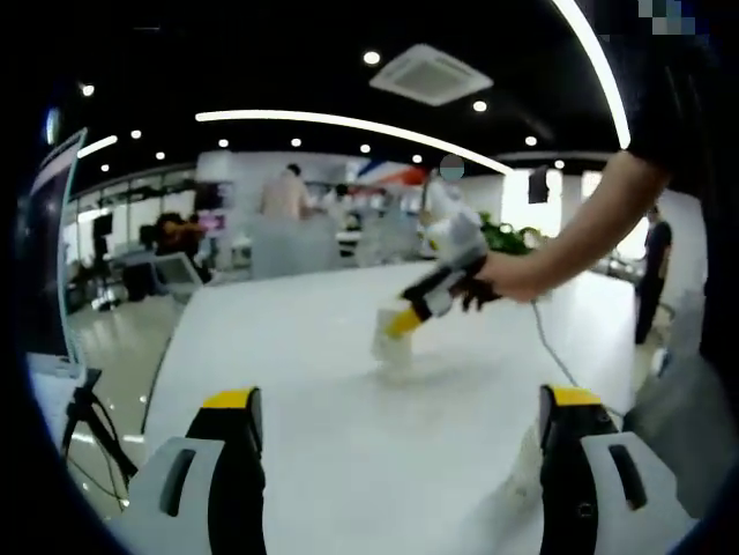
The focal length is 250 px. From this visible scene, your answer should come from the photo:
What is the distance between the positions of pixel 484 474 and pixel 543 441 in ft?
0.685

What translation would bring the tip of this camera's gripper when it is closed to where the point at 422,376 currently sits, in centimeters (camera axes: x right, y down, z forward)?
(4.9, 11.0, 28.6)

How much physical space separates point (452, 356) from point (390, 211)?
13.666ft

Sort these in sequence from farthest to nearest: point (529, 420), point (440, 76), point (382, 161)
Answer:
point (382, 161)
point (440, 76)
point (529, 420)

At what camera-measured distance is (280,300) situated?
2.459ft

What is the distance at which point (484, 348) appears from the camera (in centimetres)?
50.3

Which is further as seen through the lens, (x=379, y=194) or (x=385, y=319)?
(x=379, y=194)

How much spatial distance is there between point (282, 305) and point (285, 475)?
0.574 meters

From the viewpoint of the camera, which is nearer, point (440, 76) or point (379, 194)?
point (440, 76)

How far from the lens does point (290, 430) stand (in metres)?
0.264

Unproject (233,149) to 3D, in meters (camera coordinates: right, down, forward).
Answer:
(-3.219, -2.675, 3.551)

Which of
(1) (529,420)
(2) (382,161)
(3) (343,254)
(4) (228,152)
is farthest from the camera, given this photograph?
(2) (382,161)

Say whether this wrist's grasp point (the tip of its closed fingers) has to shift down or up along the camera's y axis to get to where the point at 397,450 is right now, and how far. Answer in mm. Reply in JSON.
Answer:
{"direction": "down", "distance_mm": 152}

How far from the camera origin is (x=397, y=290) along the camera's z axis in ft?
2.971

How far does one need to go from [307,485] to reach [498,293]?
0.339 m

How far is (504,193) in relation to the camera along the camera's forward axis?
17.246ft

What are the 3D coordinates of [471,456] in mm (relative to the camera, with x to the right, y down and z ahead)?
(93, 210, 239)

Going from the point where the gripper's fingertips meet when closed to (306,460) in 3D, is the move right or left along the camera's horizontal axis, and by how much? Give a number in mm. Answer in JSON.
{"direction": "left", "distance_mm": 103}

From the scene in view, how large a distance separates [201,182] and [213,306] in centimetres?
233.2

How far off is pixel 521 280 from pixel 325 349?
0.386 metres

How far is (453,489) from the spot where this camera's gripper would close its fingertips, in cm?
19.5

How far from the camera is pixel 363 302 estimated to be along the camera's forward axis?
771mm

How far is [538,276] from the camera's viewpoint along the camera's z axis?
0.931 feet

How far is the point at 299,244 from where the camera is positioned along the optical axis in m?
1.097

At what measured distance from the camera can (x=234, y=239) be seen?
2.538m

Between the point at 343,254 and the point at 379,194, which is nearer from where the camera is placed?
the point at 343,254

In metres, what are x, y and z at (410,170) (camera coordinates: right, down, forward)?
(0.362, -2.823, 5.644)
